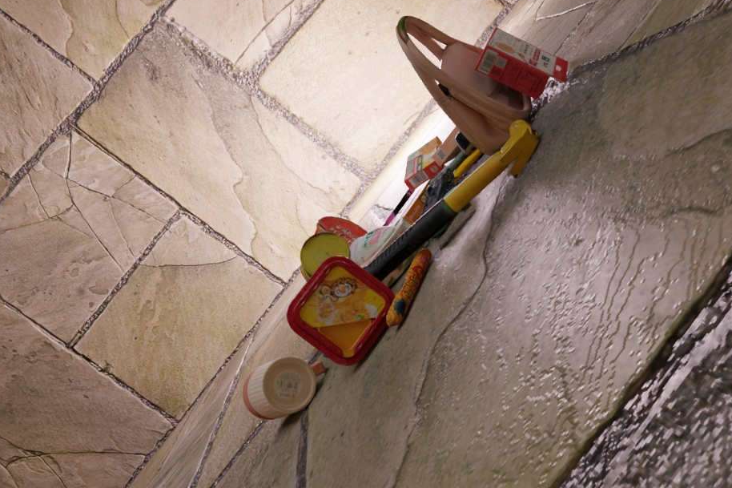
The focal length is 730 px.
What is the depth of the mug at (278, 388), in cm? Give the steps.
Endpoints: (242, 399), (326, 369)
Actual size ≈ 12.8 cm
Size in the image = √((326 − 242)² + (399 − 369)²) = 89 px
Depth = focal length × actual size / size in the image = 730 × 12.8 / 89 = 105.0 cm
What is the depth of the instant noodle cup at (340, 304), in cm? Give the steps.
Endpoints: (368, 272), (313, 346)
Actual size ≈ 12.2 cm
Size in the image = √((368 − 313)² + (346 − 272)²) = 92 px
Depth = focal length × actual size / size in the image = 730 × 12.2 / 92 = 96.8 cm
